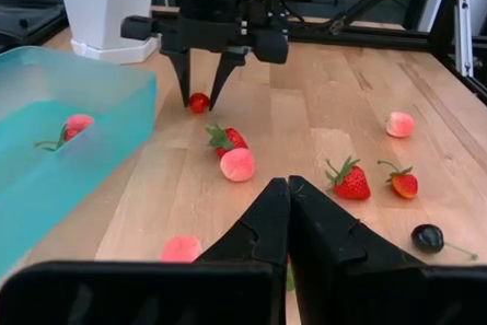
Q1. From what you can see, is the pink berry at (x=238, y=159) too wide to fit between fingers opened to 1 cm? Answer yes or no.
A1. yes

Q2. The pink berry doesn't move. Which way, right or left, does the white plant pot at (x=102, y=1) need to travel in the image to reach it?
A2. right

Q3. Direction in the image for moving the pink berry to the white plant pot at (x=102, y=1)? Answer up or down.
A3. up

